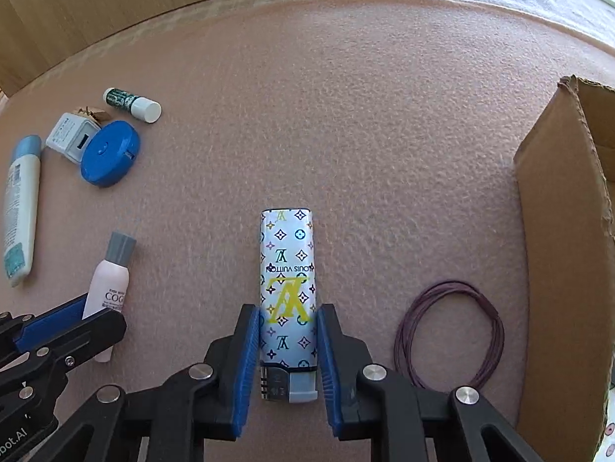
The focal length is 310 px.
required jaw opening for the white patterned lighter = 2.2 centimetres.
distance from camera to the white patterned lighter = 12.8 centimetres.
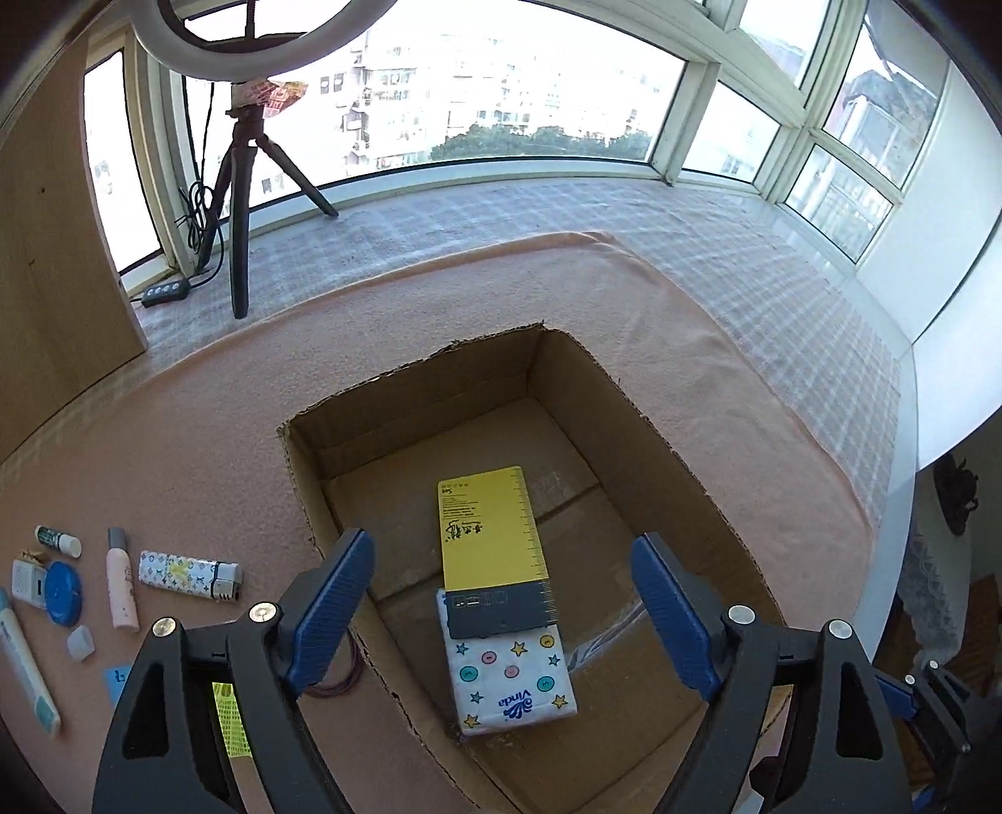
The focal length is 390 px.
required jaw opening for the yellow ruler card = 5.0 centimetres.
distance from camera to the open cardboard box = 19.8 centimetres.
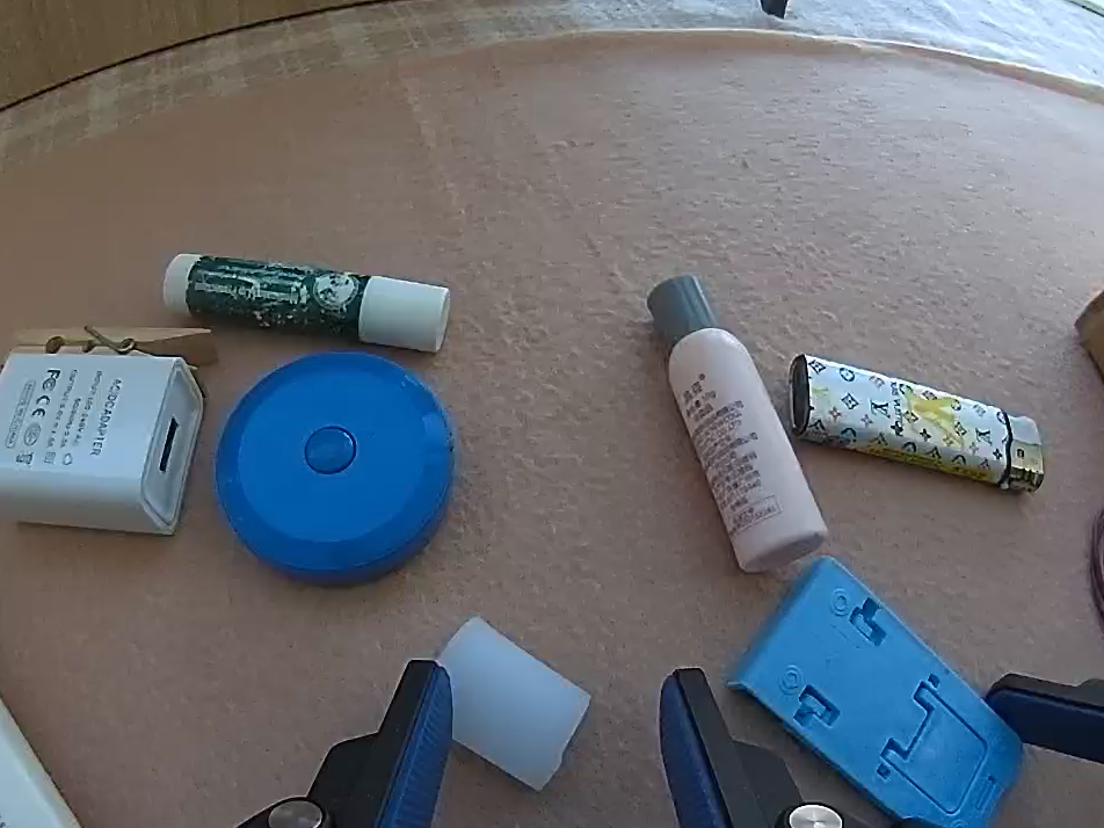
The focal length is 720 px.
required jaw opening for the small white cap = 2.1 centimetres.
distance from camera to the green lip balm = 15.1 centimetres.
